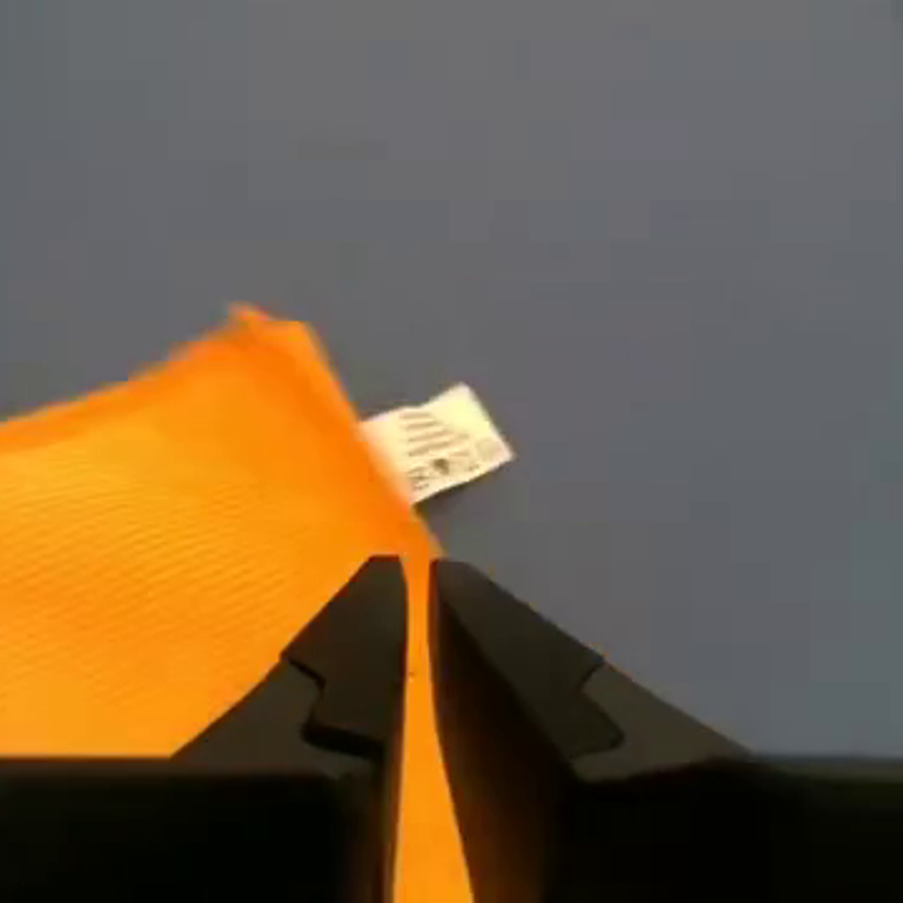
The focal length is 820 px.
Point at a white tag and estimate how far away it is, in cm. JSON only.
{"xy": [437, 440], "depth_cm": 19.2}
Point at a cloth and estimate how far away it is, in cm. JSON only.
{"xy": [18, 588], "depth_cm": 15.7}
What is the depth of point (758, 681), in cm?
18.4
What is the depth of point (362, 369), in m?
0.199
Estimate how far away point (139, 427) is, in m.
0.177
